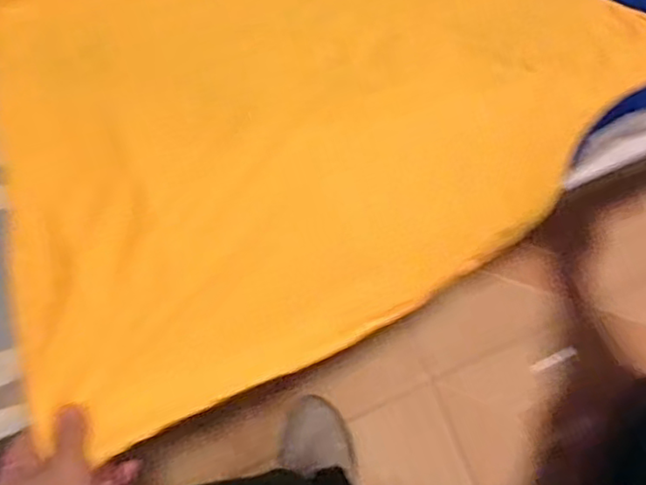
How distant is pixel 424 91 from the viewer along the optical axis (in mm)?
549

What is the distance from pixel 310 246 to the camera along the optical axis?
57.2 centimetres

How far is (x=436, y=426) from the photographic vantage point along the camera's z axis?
0.857 meters

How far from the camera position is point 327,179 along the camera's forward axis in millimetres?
572

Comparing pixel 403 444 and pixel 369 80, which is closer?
pixel 369 80

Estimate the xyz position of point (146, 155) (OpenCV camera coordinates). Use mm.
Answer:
(-144, -76, 565)

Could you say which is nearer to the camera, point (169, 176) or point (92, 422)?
point (92, 422)

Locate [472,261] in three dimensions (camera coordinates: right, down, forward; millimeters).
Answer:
(133, 18, 545)

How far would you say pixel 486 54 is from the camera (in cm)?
53.4

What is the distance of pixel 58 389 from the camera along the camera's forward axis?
51.1 cm

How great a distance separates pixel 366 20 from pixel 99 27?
24.3 centimetres

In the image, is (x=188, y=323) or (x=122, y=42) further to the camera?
(x=122, y=42)

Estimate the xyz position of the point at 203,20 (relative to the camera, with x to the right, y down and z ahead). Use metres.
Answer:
(-0.109, -0.209, 0.605)

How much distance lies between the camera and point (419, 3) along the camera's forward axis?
0.562 meters

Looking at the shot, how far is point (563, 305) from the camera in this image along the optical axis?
86.8 centimetres

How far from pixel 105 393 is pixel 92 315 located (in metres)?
0.060

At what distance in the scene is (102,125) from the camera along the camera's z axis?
57.6cm

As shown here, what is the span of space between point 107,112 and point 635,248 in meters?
0.741

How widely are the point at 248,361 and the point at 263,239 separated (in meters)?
0.101

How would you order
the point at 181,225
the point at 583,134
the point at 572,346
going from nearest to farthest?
the point at 583,134, the point at 181,225, the point at 572,346

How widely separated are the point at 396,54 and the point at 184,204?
226 millimetres

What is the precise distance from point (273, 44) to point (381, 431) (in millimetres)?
538

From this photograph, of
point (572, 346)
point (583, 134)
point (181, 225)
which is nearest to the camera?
point (583, 134)
